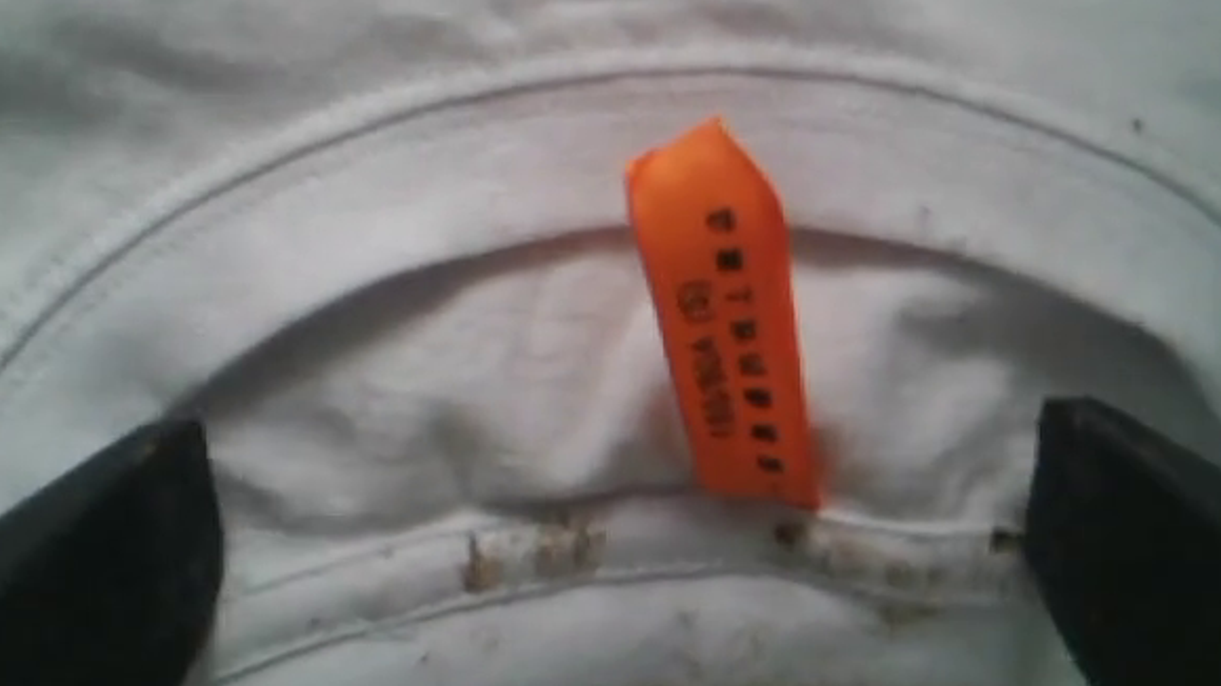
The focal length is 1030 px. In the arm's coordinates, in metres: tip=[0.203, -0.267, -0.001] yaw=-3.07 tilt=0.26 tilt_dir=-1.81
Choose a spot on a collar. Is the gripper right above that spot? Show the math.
Collar: pixel (573, 552)
Spot straight below the gripper: (621, 480)
Gap right in the picture: about -0.005 m
Gap up in the picture: about -0.010 m
Picture right, in the arm's axes = (cos(yaw), sin(yaw)) = (cos(-3.07), sin(-3.07)) = (-0.997, -0.072)
Picture up, in the arm's axes = (-sin(yaw), cos(yaw)) = (0.072, -0.997)
Move = gap right * picture right + gap up * picture up = -0.005 * (-0.997, -0.072) + (-0.010) * (0.072, -0.997) = (0.004, 0.010) m
Target = tip + move = (0.203, -0.267) + (0.004, 0.010) = (0.207, -0.257) m
Length of the move = sqrt(0.004^2 + 0.010^2) = 0.011 m
Lined up (within 0.02 m)? 0.011 < 0.02, so yes
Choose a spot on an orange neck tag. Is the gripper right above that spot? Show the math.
Orange neck tag: pixel (729, 323)
Spot straight below the gripper: (621, 480)
Gap right in the picture: about 0.010 m
Gap up in the picture: about 0.022 m
Picture right, in the arm's axes = (cos(yaw), sin(yaw)) = (cos(-3.07), sin(-3.07)) = (-0.997, -0.072)
Picture up, in the arm's axes = (-sin(yaw), cos(yaw)) = (0.072, -0.997)
Move = gap right * picture right + gap up * picture up = 0.010 * (-0.997, -0.072) + 0.022 * (0.072, -0.997) = (-0.008, -0.023) m
Target = tip + move = (0.203, -0.267) + (-0.008, -0.023) = (0.195, -0.290) m
Length of the move = sqrt((-0.008)^2 + (-0.023)^2) = 0.024 m
Lined up (within 0.02 m)? 0.024 >= 0.02, so no
